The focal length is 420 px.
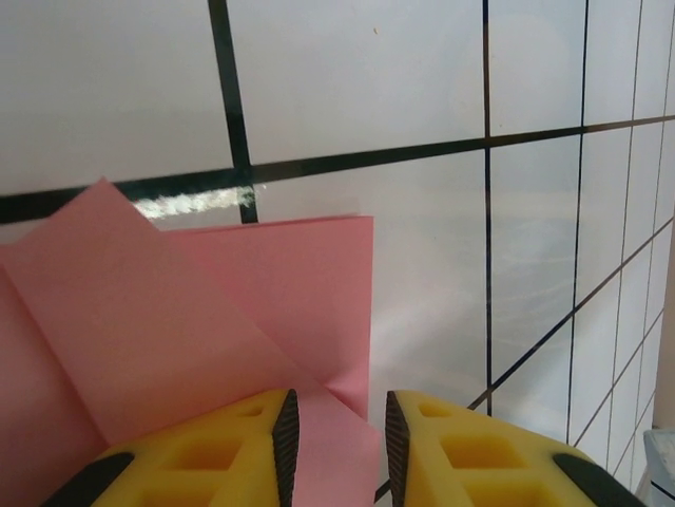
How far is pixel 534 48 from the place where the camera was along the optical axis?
0.164 meters

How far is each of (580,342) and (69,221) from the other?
275 mm

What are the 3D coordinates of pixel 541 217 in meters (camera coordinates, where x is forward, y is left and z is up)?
(0.189, -0.094, 0.018)

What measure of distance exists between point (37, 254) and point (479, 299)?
5.45 inches

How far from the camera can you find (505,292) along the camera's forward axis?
0.565 ft

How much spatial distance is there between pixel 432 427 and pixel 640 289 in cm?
38.0

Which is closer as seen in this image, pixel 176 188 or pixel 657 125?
pixel 176 188

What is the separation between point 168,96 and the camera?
2.82 inches

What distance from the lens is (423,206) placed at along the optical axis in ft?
0.413

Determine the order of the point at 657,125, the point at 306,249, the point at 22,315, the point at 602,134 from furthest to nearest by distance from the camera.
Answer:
1. the point at 657,125
2. the point at 602,134
3. the point at 306,249
4. the point at 22,315

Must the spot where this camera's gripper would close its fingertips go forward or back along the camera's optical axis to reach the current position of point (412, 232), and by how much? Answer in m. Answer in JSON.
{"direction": "forward", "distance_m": 0.030}

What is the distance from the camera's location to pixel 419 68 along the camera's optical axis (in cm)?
11.7

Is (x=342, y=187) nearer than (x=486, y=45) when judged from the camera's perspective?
Yes

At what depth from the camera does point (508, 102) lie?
0.509ft

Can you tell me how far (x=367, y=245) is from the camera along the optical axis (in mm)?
108

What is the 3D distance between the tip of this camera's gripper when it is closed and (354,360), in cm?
1.8

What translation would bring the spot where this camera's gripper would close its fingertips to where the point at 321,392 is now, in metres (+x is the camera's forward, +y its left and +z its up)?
(0.009, 0.005, 0.001)

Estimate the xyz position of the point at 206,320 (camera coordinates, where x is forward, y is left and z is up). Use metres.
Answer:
(0.081, 0.025, -0.012)

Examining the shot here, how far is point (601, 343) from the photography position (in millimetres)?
288

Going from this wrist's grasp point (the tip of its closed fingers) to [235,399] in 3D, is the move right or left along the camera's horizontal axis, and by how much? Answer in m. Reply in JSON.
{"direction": "left", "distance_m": 0.022}

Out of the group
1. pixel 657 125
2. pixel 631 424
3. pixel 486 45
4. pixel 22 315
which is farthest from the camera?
pixel 631 424

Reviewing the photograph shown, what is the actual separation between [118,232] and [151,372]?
0.026 m

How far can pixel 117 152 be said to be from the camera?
6.7 cm

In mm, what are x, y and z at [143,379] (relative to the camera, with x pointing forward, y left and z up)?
(74, 34, -22)

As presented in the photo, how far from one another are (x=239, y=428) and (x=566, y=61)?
207mm

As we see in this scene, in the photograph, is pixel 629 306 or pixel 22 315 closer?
pixel 22 315

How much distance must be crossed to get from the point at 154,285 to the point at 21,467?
3.3 centimetres
